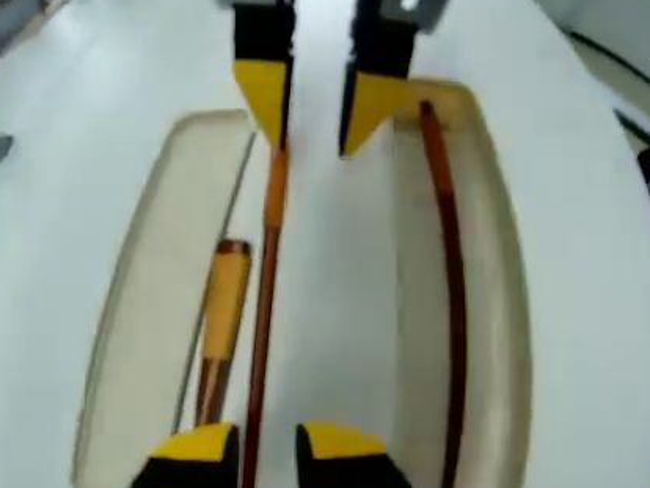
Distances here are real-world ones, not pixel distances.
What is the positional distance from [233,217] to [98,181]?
0.109m

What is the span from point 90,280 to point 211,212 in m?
0.080

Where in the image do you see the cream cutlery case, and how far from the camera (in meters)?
(116,363), 0.126 meters

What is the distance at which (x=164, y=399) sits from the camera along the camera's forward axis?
11.9cm

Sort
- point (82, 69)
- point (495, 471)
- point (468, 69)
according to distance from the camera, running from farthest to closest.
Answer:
point (82, 69) > point (468, 69) > point (495, 471)

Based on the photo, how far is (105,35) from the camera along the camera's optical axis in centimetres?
29.0

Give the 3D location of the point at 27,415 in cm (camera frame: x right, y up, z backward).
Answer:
(-17.2, -9.8, -11.3)

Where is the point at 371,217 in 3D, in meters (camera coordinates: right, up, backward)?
(0.021, 0.012, -0.150)

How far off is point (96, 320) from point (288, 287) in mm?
100

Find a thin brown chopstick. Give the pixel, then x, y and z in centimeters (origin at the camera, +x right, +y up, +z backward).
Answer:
(261,316), at (-2.6, -3.0, -13.3)

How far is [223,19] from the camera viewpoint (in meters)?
0.249

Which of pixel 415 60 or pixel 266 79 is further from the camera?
pixel 415 60

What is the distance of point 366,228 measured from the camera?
0.485ft

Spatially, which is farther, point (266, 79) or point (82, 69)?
point (82, 69)

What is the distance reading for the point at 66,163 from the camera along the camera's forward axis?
0.189m

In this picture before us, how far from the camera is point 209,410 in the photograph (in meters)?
0.114

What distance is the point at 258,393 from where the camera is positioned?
120 millimetres

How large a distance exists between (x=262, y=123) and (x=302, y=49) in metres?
0.124

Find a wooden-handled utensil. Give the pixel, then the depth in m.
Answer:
[223,319], 0.128 m

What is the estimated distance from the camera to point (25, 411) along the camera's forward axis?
4.47 inches
